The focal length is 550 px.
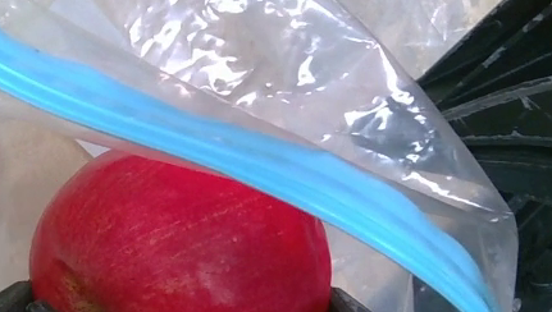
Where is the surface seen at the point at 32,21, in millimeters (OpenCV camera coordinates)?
(-80, -45, 178)

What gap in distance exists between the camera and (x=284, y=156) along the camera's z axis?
108 millimetres

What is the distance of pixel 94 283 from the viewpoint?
4.33 inches

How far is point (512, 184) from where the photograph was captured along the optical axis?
166 millimetres

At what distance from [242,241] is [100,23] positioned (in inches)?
4.56

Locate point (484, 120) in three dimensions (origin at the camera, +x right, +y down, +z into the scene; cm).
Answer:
(5.7, -0.9, 16.1)

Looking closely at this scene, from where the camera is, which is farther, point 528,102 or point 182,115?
point 528,102

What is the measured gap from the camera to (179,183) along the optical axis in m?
0.116

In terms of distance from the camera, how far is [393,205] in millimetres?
118

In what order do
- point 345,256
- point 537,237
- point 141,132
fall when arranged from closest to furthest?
point 141,132, point 345,256, point 537,237

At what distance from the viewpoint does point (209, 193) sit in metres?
0.116

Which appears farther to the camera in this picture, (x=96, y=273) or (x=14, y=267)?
(x=14, y=267)

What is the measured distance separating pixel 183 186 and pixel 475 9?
0.784ft

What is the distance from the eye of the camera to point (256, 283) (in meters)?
0.113

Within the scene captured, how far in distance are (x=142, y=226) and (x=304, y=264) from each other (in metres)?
0.036

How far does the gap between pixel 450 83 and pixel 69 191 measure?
0.423 ft

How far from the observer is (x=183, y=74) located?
8.10 inches

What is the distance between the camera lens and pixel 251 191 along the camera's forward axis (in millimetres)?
120

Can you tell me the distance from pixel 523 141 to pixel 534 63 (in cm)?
2.9

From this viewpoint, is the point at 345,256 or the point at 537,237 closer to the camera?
the point at 345,256

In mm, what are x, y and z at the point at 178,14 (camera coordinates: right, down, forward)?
(-37, -52, 207)

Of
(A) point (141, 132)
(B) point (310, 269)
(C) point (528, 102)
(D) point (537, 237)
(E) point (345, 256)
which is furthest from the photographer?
(D) point (537, 237)
